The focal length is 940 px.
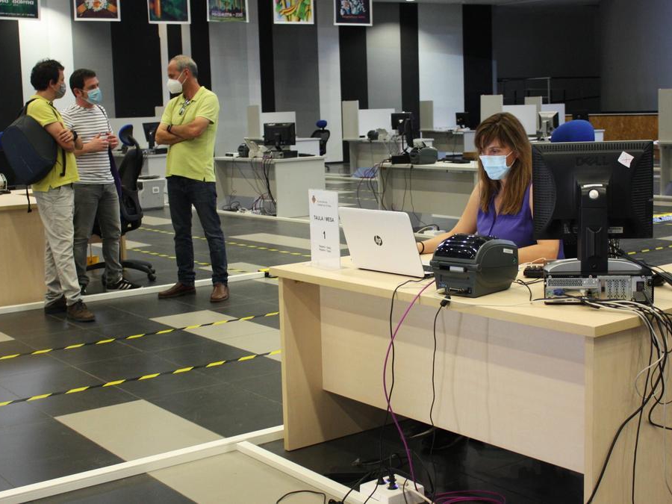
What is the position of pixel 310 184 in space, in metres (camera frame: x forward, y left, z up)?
(11.93, 0.32, 0.86)

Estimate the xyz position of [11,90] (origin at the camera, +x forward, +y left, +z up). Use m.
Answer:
(15.95, 5.48, 2.72)

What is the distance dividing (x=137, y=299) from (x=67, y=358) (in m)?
1.58

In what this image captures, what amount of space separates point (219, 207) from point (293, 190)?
1690 mm

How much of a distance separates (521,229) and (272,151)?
8.44 m

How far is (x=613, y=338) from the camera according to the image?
2.47 metres

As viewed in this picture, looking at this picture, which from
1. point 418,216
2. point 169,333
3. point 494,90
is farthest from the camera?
point 494,90

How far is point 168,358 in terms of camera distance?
5032 mm

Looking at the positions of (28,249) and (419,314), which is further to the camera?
(28,249)

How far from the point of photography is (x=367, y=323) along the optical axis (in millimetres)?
3465

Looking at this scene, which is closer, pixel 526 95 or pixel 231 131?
pixel 231 131

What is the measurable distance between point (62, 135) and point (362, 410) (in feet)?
9.27

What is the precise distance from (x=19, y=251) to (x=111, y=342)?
143cm

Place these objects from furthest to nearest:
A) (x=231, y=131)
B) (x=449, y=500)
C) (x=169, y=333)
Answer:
1. (x=231, y=131)
2. (x=169, y=333)
3. (x=449, y=500)

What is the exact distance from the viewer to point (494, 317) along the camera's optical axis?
265cm

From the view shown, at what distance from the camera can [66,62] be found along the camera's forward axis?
1612 centimetres

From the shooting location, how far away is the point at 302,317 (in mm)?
3685

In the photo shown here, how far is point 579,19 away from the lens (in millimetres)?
26498

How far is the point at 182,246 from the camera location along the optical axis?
650cm

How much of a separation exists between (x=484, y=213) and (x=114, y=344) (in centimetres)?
254

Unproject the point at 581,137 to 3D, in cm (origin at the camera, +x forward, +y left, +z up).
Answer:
(452, -119, 55)

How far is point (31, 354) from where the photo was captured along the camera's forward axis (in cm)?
521

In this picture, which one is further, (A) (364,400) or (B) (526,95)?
(B) (526,95)
